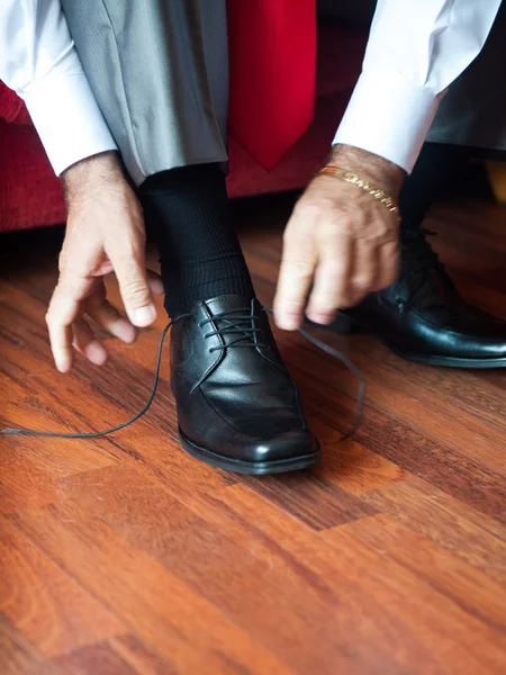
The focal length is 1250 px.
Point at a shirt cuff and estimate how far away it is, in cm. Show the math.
Location: (388, 117)
Opposite edges: (342, 119), (434, 116)
Apparent size = √((434 − 342)² + (119 − 116)²) = 92 px
Actual size ≈ 7.3 cm
Distance = focal length × actual size ÷ apparent size = 1250 × 7.3 ÷ 92 = 99.2 cm
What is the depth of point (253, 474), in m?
0.996
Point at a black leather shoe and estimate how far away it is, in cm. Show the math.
Location: (236, 392)
Opposite edges: (198, 304), (272, 473)
Apparent size = √((272 − 198)² + (473 − 304)²) = 184 px
Actual size ≈ 15.4 cm
Distance = focal length × actual size ÷ apparent size = 1250 × 15.4 ÷ 184 = 104.6 cm
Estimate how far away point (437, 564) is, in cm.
90.8
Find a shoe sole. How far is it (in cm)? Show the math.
Location: (249, 465)
Opposite edges: (183, 449), (317, 462)
Apparent size = √((317 − 183)² + (462 − 449)²) = 135 px
Actual size ≈ 10.6 cm
Distance = focal length × actual size ÷ apparent size = 1250 × 10.6 ÷ 135 = 98.1 cm
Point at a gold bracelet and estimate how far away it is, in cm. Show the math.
Location: (364, 187)
Opposite edges: (324, 167), (398, 208)
Apparent size = √((398 − 324)² + (208 − 167)²) = 85 px
Actual size ≈ 6.5 cm
Distance = focal length × actual size ÷ apparent size = 1250 × 6.5 ÷ 85 = 95.6 cm
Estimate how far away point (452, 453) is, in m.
1.061
